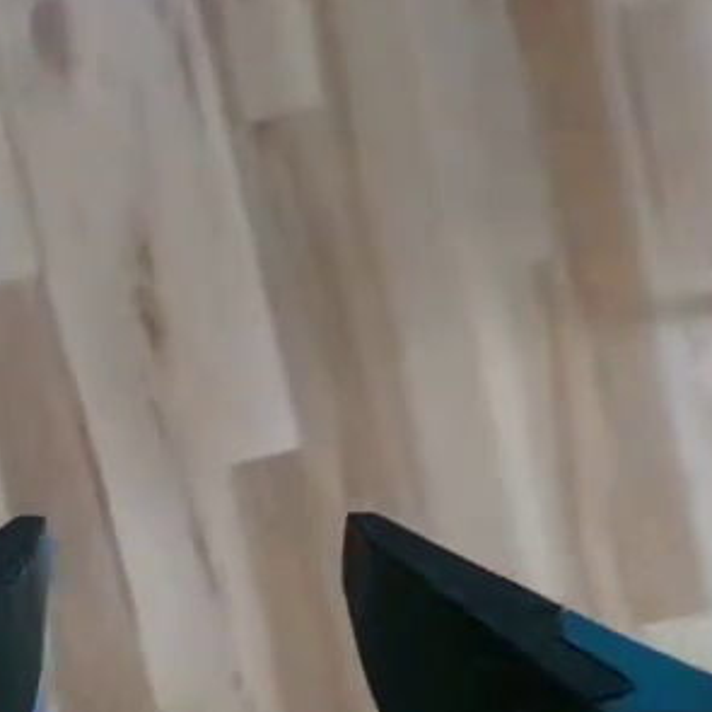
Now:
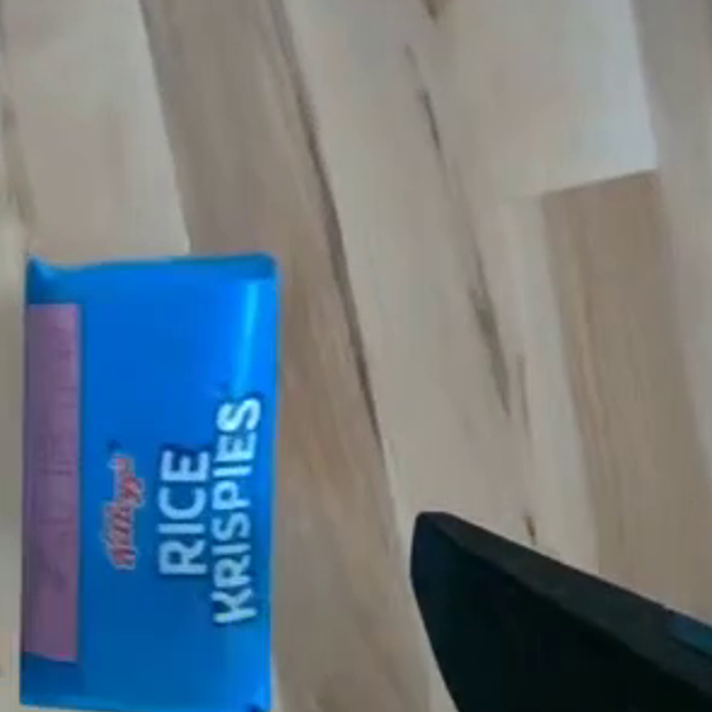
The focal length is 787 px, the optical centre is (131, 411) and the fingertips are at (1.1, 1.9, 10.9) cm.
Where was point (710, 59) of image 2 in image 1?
[325, 380]
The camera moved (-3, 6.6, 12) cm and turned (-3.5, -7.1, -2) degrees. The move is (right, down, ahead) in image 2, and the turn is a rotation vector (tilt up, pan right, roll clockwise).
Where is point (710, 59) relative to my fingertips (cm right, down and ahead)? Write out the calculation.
Same point in image 1: (325, 380)
Lens distortion: small
With the camera's turn undone = (325, 380) rotated by (3.5, 7.1, 2) degrees = (435, 338)
Parallax in y = 338 − 59 = 279 px
Pixels from centre = 338 − 411 = -73 px
Depth = (focal length × move down − pixels from centre × move ahead) ÷ parallax = (787 × 6.6 − (-73) × 12) ÷ 279 = (5194.2 − (-876)) ÷ 279 = 6070.2 ÷ 279 = 21.8 cm
Right of the camera ≈ 16.3 cm
Down from the camera ≈ -9.9 cm
From the fingertips = (right, down, depth) − fingertips = (16.3, -9.9, 21.8) − (1.1, 1.9, 10.9) = (15.2, -11.8, 10.9) cm
Would the fingertips close on that exact spot? no
